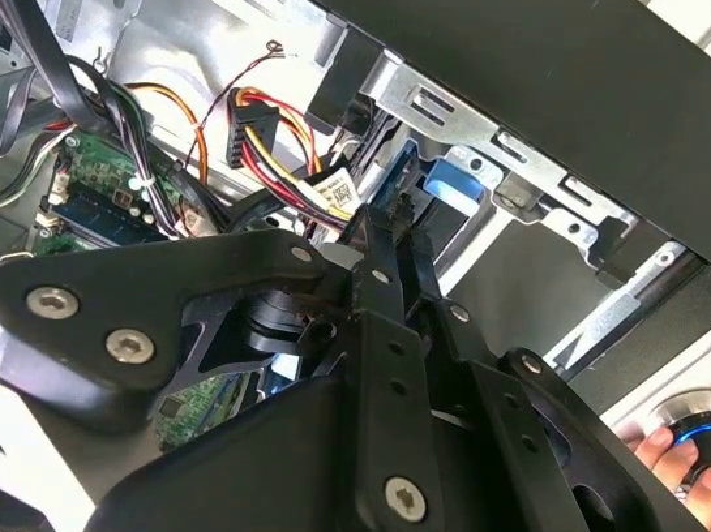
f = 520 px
The distance from the camera to the surface at (549, 517) comes out to 7.0 cm.
In camera coordinates, the surface at (652, 243) has a depth of 14.1 cm.
The surface at (565, 303) sits 18.4 cm from the camera.
Measured point to point, the surface at (419, 154) and the surface at (565, 303) are 7.9 cm apart.
Measured from the camera, the surface at (659, 369) is 15.6 cm away.
